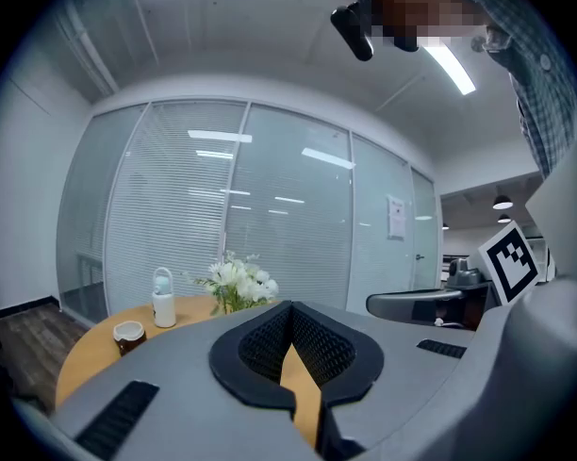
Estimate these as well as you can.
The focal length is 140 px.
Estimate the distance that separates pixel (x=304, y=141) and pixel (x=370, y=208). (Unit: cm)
90.1 centimeters.

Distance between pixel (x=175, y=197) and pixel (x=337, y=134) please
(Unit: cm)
160.3 centimeters.

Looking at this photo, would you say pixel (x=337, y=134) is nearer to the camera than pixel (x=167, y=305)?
No.

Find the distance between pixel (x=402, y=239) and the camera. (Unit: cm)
142.2 centimeters.

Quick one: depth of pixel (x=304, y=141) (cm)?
116.8 centimeters.

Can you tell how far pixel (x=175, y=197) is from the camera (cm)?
85.6 centimeters.

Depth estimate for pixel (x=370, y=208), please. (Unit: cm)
130.9 centimeters.

